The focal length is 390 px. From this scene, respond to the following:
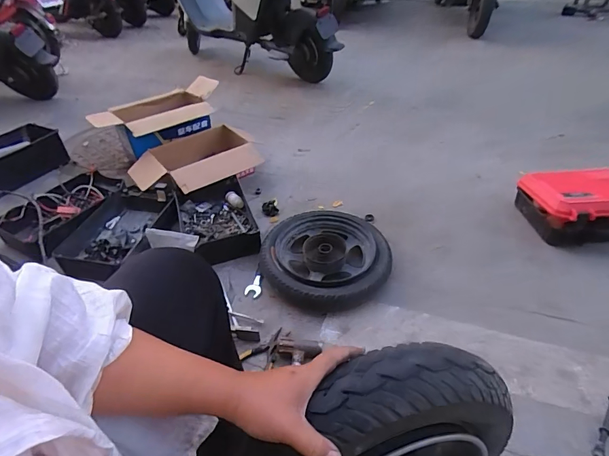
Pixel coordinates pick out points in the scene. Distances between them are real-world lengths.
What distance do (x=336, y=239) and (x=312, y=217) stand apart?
108mm

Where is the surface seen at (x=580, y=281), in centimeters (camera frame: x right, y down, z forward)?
(72.4, 13.9, 101.2)

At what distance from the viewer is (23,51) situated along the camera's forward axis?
208.0cm

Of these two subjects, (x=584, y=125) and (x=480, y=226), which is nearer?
(x=480, y=226)

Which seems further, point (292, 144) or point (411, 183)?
point (292, 144)

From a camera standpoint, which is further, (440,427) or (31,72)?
(31,72)

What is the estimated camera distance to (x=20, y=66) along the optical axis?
213.1 centimetres

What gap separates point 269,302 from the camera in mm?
1001

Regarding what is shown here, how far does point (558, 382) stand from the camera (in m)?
0.80

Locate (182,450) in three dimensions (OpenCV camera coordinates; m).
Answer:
(-0.145, 0.264, 0.466)

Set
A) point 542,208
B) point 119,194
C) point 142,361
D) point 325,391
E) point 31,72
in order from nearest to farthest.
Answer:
point 142,361 < point 325,391 < point 542,208 < point 119,194 < point 31,72

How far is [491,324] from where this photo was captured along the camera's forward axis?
922mm

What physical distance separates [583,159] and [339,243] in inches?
46.43

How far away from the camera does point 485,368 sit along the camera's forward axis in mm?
456

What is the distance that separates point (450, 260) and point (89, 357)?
0.98 metres

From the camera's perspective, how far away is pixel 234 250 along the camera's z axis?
1.13 m

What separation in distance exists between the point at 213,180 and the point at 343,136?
0.71m

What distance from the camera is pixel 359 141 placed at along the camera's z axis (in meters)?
1.71

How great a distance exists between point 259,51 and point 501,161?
1591 mm

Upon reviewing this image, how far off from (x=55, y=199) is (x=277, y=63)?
151.9cm

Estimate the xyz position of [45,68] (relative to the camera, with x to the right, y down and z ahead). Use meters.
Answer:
(-1.373, -0.846, 2.087)

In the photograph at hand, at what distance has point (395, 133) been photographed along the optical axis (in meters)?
1.74

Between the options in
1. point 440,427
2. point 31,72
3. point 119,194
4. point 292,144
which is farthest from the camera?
point 31,72
